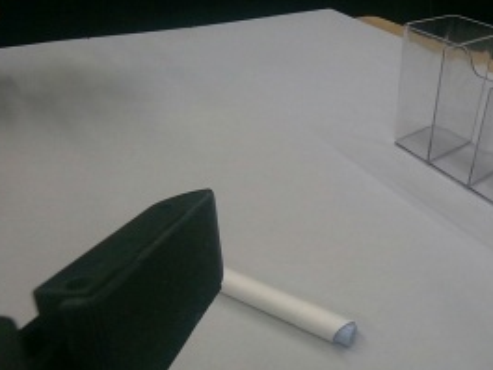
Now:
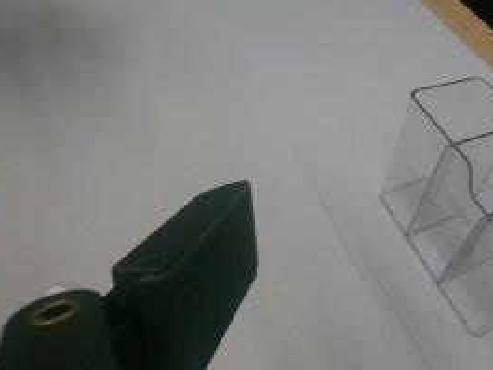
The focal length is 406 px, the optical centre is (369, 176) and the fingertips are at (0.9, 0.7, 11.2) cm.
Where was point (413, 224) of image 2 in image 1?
[431, 154]
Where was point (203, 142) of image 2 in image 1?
[228, 134]
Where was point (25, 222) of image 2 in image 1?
[84, 202]
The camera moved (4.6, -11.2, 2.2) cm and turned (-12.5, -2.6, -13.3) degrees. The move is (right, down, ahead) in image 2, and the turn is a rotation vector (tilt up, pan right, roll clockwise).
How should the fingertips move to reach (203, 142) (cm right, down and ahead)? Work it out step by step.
Same point in image 1: (228, 134)
Lens distortion: small
Corrected for the turn = (228, 134) rotated by (12.5, 2.6, 13.3) degrees = (265, 12)
Shift in y = 12 - 142 = -130 px
Pixels from centre = 12 - 176 = -164 px
Depth = (focal length · move down - pixels from centre · move ahead) / shift = (406 · (-11.2) - (-164) · 2.2) / (-130) = (-4547.2 - (-360.8)) / (-130) = -4186.4 / (-130) = 32.2 cm
Right of the camera = (x - centre x) · depth / focal length = (203 - 369) · 32.2 / 406 = -13.2 cm
Down from the camera = (y - centre y) · depth / focal length = (142 - 176) · 32.2 / 406 = -2.7 cm
Offset = (right, down, depth) - fingertips = (-13.2, -2.7, 32.2) - (0.9, 0.7, 11.2) = (-14.1, -3.4, 21.0) cm
Is that point where the fingertips would close? no
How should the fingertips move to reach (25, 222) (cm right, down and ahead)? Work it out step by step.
Same point in image 1: (84, 202)
Lens distortion: small
Corrected for the turn = (84, 202) rotated by (12.5, 2.6, 13.3) degrees = (115, 50)
Shift in y = 50 - 222 = -172 px
Pixels from centre = 50 - 176 = -126 px
Depth = (focal length · move down - pixels from centre · move ahead) / shift = (406 · (-11.2) - (-126) · 2.2) / (-172) = (-4547.2 - (-277.2)) / (-172) = -4270 / (-172) = 24.8 cm
Right of the camera ≈ -21.3 cm
Down from the camera ≈ 2.8 cm
Offset = (right, down, depth) - fingertips = (-21.3, 2.8, 24.8) - (0.9, 0.7, 11.2) = (-22.2, 2.1, 13.6) cm
Is that point where the fingertips would close? no
